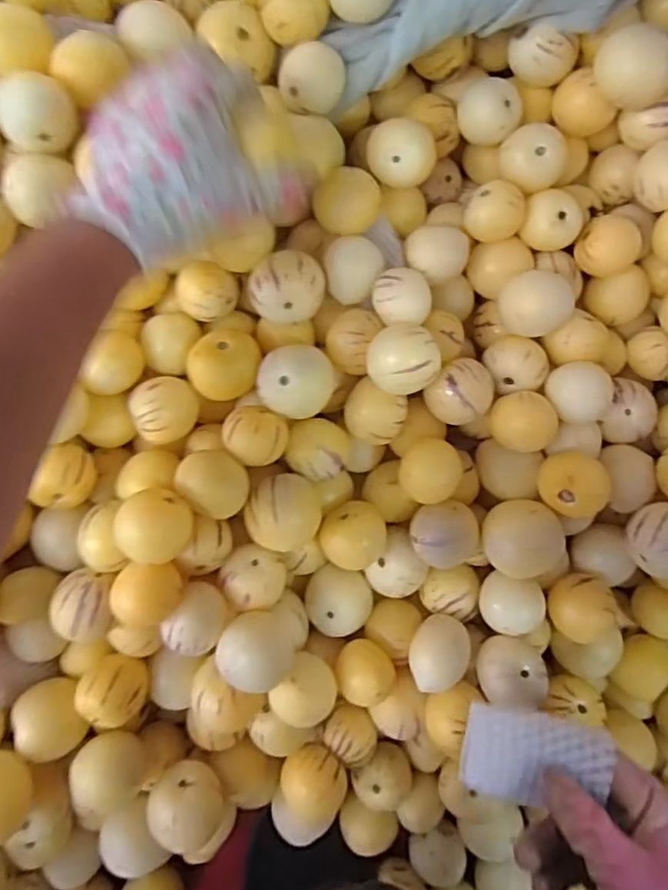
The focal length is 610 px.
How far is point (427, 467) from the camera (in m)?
0.428
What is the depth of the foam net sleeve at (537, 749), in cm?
34.5
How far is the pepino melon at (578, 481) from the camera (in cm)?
44.6
